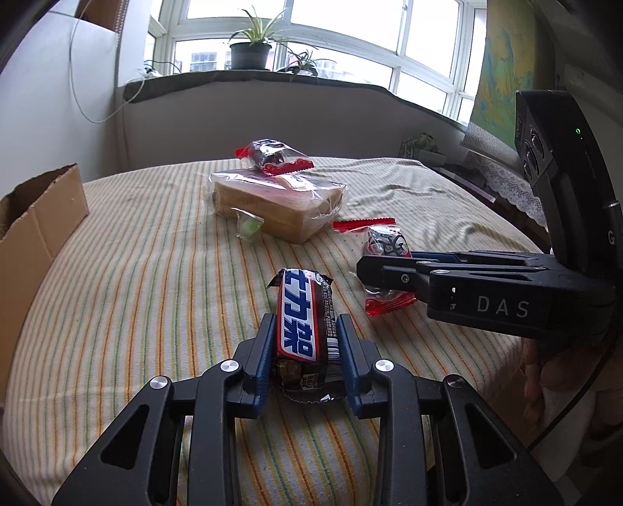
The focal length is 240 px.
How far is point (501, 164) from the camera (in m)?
1.099
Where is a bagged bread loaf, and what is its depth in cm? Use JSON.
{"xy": [295, 206], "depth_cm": 17.2}
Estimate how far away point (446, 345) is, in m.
0.127
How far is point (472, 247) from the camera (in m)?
0.230
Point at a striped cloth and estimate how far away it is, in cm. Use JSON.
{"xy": [154, 287], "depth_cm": 13.3}
